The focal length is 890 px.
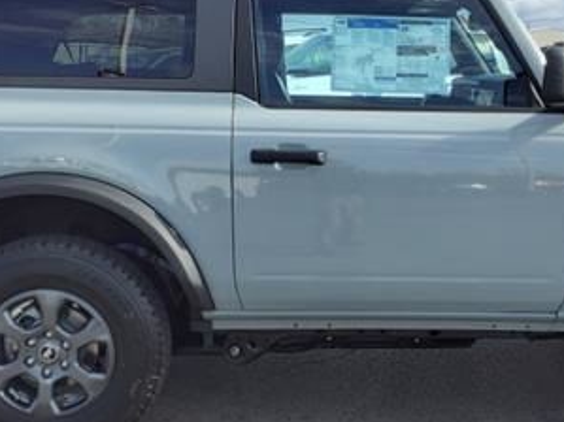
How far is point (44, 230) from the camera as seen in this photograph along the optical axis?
3750mm

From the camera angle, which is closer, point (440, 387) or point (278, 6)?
point (278, 6)

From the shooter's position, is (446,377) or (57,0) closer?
(57,0)

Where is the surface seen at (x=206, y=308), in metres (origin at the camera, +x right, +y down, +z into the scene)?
(-0.29, 0.38, 3.52)

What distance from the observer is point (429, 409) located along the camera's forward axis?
392 cm

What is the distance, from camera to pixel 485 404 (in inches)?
155

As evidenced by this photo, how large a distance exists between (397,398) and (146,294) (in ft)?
4.27

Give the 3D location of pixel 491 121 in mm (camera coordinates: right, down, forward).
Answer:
(801, -343, 3329)

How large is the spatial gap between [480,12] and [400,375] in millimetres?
1868

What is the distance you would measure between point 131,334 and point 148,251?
0.38 m

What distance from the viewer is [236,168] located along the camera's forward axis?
3.38 metres

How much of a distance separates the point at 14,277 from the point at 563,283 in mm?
2098

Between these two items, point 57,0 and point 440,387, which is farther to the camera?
point 440,387

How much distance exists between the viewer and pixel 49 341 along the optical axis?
11.6 feet

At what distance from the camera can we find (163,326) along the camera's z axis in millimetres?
3539

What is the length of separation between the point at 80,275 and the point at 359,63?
4.40 feet

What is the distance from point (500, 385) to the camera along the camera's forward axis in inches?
164

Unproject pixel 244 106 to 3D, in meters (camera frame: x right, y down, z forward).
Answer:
(-0.14, -0.40, 3.41)

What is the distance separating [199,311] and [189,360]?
4.12 ft

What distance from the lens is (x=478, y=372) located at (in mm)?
4352

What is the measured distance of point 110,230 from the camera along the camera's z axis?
372 centimetres
